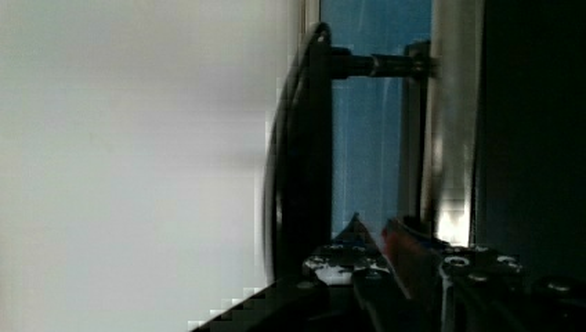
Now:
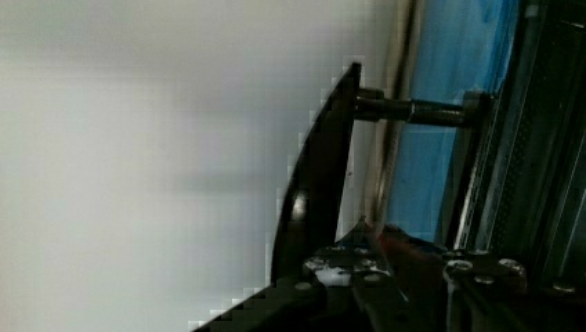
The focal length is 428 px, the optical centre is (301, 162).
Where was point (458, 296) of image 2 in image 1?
on the gripper
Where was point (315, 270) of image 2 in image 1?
on the gripper
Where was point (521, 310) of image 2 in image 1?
on the gripper
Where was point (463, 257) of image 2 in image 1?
on the gripper
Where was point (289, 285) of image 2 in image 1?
on the gripper
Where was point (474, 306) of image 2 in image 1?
on the gripper
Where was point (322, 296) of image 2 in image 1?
on the gripper
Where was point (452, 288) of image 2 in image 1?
on the gripper
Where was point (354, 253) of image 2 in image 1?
on the gripper
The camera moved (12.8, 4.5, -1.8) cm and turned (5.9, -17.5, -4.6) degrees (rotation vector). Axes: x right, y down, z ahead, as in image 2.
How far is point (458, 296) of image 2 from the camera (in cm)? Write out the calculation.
In image 1: it moves with the camera, so can't triangulate
Estimated depth ≈ 12.1 cm
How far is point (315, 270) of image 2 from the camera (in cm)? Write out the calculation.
In image 1: it moves with the camera, so can't triangulate
Estimated depth ≈ 11.7 cm
